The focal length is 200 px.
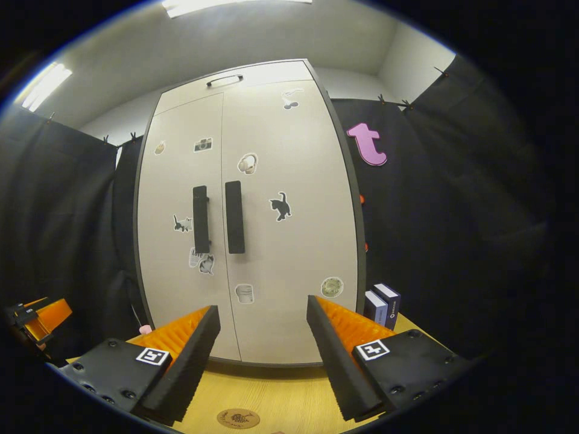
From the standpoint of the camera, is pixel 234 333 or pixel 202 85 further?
pixel 202 85

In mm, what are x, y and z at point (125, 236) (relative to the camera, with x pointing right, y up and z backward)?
(-966, -129, -836)

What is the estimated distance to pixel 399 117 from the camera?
0.91 metres

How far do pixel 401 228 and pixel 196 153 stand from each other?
0.91 meters

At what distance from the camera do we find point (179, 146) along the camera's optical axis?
16.24 inches

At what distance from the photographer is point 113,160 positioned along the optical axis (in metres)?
0.82

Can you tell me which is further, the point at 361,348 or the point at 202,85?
the point at 202,85

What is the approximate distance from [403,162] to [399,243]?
475mm

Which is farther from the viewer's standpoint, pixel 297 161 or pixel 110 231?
pixel 110 231

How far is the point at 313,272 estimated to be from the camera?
1.169 feet

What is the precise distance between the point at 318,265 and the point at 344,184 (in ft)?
0.61

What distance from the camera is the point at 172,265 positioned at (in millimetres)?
373

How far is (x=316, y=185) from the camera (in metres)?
0.38

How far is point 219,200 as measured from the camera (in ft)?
1.25

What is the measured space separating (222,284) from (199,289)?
0.199 feet

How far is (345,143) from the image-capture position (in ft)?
1.27

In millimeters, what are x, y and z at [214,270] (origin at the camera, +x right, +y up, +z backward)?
(-153, -127, -365)

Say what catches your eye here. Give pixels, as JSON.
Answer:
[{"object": "table", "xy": [286, 398]}]
